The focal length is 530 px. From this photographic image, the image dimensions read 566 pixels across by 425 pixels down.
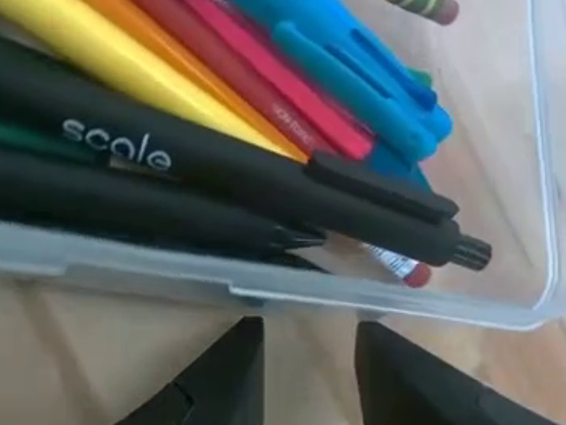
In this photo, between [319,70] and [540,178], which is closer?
[319,70]

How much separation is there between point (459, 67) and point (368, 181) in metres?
0.08

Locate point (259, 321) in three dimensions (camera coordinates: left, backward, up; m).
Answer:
(0.005, -0.102, -0.021)

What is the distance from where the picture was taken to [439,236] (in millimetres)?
110

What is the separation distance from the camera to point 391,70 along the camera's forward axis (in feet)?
0.37

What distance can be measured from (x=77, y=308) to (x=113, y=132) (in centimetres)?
3.3

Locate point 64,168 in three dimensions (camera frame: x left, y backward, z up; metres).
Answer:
(0.036, -0.086, 0.007)

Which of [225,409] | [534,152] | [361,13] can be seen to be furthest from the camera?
[534,152]

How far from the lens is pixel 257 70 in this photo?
0.10 metres

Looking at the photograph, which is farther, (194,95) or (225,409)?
(194,95)

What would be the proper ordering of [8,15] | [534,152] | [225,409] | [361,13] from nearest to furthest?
1. [225,409]
2. [8,15]
3. [361,13]
4. [534,152]

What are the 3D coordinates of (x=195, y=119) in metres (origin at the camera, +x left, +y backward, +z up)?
(0.016, -0.097, 0.017)

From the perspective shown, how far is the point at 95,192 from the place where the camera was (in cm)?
8.7

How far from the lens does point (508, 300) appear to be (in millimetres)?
145

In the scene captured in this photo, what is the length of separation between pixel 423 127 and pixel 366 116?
13 mm

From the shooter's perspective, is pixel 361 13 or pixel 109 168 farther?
pixel 361 13

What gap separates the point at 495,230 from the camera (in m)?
0.15

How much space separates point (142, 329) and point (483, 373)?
88mm

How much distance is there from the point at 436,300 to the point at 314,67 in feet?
0.21

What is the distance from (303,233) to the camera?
4.11 inches

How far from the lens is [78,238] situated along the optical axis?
0.297 ft

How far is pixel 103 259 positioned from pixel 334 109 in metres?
0.05

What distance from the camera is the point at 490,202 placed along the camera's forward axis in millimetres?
152
